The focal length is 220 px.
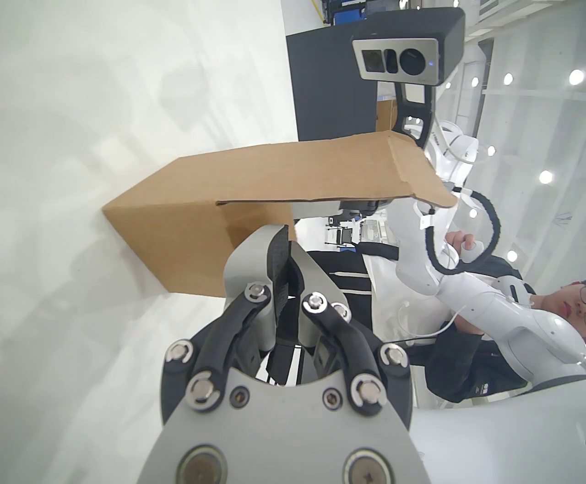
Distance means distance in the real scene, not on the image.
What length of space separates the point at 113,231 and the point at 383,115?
1.144m

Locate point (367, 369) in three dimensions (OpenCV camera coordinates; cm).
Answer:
(2.4, 3.7, 6.3)

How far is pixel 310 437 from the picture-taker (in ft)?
0.164

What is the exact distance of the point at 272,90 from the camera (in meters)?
0.362

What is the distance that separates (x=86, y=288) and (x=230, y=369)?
0.110 metres

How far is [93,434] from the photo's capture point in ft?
0.380

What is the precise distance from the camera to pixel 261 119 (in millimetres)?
330

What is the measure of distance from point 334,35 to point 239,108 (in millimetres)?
869

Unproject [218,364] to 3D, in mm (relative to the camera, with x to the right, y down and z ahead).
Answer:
(-20, 36, 64)

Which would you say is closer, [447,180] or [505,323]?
[447,180]

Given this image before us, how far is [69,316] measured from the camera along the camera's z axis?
10.9 centimetres

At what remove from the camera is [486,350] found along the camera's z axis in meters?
0.585

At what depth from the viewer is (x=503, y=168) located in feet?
14.805

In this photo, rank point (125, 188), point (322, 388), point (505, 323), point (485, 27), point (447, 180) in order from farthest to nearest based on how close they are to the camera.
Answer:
point (485, 27)
point (505, 323)
point (447, 180)
point (125, 188)
point (322, 388)

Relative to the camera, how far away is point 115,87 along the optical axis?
128 mm

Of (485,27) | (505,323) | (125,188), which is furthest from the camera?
(485,27)

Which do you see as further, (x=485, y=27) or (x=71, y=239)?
(x=485, y=27)

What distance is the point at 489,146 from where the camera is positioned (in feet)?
15.824

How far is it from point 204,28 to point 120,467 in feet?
1.210

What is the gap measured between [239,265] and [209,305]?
5.79 inches

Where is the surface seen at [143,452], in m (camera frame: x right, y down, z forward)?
(-0.105, 0.152, 0.146)

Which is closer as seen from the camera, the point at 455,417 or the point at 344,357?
the point at 344,357

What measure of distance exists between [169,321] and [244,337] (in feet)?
0.425
